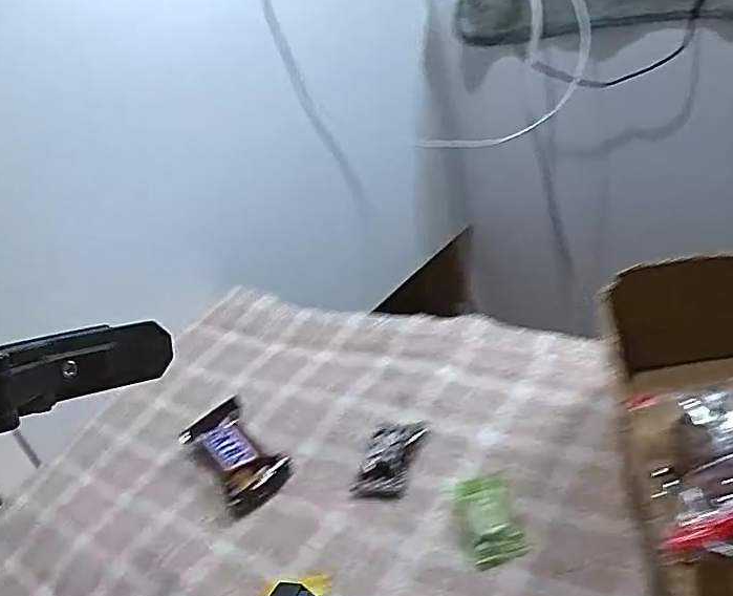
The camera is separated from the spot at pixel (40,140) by 42.3 centimeters.
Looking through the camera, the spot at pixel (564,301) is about 83.8 centimeters away.
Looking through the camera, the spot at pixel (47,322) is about 44.3 centimeters away.
